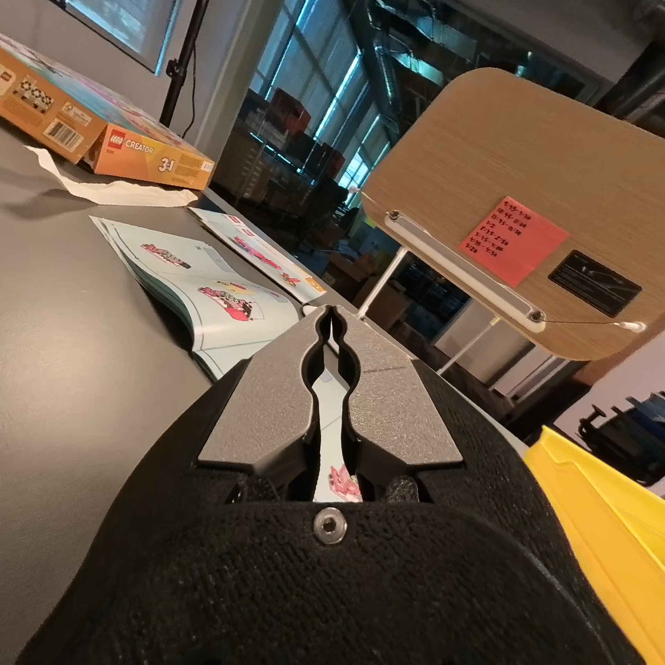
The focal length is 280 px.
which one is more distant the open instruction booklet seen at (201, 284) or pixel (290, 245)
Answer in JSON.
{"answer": "pixel (290, 245)"}
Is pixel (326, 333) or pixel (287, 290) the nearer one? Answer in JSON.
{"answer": "pixel (326, 333)"}
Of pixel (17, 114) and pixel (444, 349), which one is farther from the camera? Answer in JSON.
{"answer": "pixel (444, 349)"}
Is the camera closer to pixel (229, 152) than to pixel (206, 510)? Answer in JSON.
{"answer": false}
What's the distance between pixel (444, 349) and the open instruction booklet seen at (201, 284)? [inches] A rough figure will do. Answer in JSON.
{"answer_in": 157}
